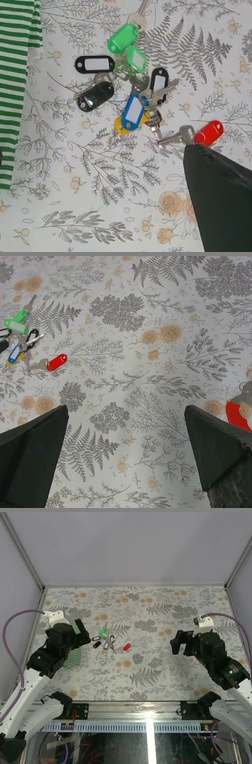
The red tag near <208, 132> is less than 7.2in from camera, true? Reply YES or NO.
NO
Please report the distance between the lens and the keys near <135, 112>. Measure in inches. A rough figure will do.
Roughly 15in
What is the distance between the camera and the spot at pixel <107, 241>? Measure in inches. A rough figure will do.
Roughly 14in
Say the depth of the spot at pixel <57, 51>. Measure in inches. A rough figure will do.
Roughly 14in
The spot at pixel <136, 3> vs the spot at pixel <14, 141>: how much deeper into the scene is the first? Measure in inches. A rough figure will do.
Roughly 3in
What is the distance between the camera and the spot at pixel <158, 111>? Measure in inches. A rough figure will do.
Roughly 16in
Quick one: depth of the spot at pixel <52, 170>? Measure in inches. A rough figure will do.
Roughly 14in
